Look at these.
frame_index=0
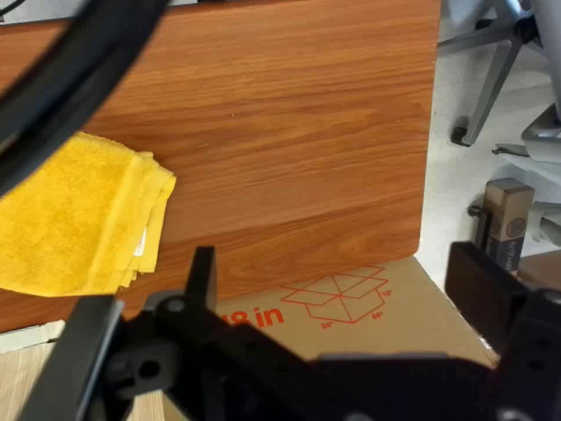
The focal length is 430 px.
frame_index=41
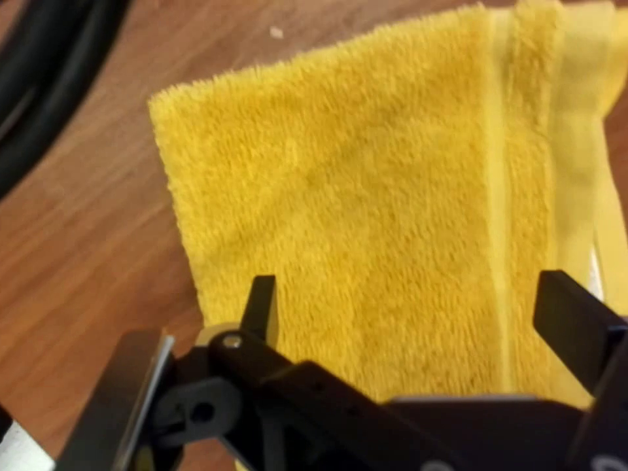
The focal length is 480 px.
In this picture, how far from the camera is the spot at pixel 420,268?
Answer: 17.4 cm
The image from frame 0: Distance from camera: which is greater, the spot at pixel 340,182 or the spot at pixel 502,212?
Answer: the spot at pixel 502,212
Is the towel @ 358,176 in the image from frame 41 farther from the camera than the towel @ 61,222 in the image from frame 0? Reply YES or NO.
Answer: NO
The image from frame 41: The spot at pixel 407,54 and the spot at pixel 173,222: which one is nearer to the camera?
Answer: the spot at pixel 407,54
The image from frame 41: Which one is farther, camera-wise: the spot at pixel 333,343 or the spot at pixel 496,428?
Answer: the spot at pixel 333,343
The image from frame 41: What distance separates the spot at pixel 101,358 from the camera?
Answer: 19.9 cm
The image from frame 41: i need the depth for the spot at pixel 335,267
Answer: 17.8 cm
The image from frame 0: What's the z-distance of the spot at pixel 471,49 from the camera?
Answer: 139.7 cm
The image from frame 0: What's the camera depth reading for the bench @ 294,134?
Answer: 47.1 cm
